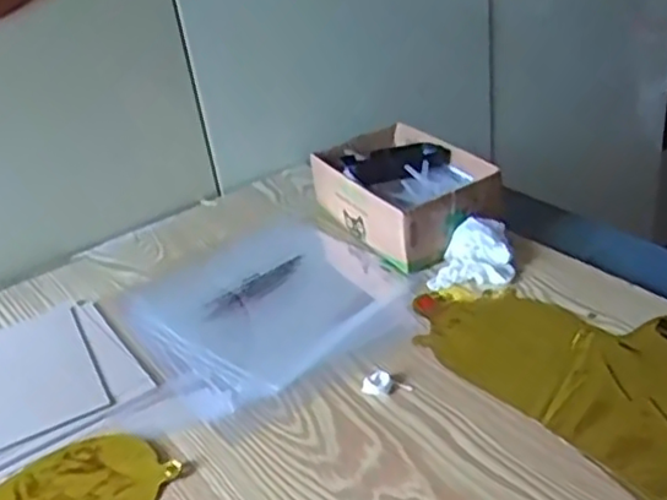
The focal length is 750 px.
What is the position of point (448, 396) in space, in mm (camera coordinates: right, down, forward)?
(89, 114, 583)

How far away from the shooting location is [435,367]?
24.06 inches

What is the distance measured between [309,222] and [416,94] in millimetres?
538

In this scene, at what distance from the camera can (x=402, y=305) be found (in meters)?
0.707

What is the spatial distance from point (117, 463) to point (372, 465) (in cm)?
18.8

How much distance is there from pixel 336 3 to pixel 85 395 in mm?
855

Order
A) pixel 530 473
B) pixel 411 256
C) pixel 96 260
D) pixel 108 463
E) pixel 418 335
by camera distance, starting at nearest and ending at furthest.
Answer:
pixel 530 473
pixel 108 463
pixel 418 335
pixel 411 256
pixel 96 260

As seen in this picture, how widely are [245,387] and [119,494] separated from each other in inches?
5.05

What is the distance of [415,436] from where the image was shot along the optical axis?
0.554 m

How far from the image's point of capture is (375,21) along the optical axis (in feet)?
4.110

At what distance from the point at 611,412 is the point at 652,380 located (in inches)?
1.76

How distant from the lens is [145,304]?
749mm

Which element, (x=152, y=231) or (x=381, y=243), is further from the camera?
(x=152, y=231)

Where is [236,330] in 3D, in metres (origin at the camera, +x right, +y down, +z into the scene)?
(-0.089, 0.074, 0.698)

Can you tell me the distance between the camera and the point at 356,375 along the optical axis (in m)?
0.621

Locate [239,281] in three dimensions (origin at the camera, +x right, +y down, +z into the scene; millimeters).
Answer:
(-94, 32, 768)

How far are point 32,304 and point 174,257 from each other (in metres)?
0.147

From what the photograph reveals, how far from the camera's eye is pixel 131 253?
84.7 centimetres

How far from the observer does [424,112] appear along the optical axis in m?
1.341

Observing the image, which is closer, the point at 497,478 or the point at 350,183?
the point at 497,478

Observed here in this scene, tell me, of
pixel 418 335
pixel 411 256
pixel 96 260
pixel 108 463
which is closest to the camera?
pixel 108 463

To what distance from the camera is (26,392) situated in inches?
25.42

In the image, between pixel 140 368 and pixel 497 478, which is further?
pixel 140 368
